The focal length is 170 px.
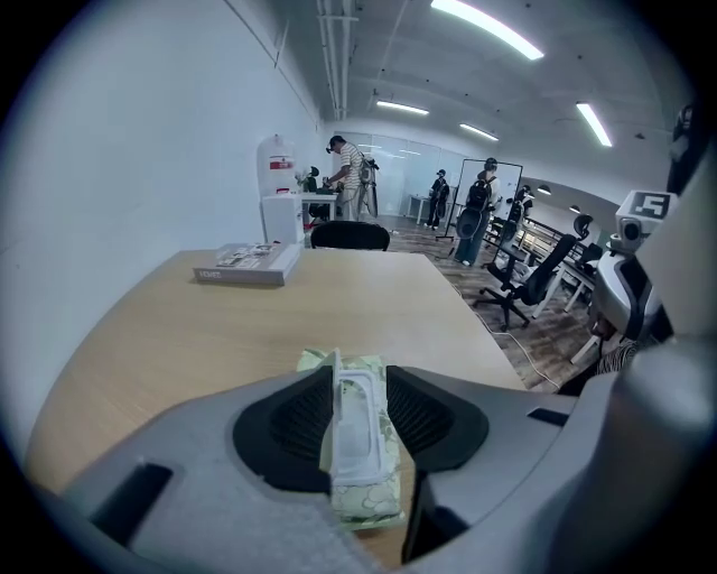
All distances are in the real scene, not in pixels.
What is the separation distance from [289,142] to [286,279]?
55.53 inches

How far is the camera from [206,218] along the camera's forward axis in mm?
675

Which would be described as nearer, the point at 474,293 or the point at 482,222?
the point at 474,293

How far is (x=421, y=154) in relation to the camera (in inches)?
152.49

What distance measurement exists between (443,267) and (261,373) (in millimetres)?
2579

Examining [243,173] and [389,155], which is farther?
[389,155]

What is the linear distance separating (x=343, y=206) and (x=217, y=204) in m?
1.683

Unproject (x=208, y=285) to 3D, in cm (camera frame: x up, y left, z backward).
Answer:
(-0.4, 38.9, -36.0)

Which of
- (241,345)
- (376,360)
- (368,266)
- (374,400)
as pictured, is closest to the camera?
(374,400)

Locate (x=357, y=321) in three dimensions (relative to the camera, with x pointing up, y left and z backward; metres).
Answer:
(-0.072, 0.000, -0.318)

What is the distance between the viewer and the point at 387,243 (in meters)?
0.931

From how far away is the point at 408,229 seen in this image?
12.806ft

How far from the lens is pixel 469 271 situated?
2315mm

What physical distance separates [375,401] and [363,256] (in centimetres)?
47.3

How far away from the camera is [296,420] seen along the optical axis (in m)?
0.068

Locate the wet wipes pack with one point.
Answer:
(371, 502)

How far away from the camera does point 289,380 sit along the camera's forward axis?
84 millimetres

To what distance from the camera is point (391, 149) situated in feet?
12.517
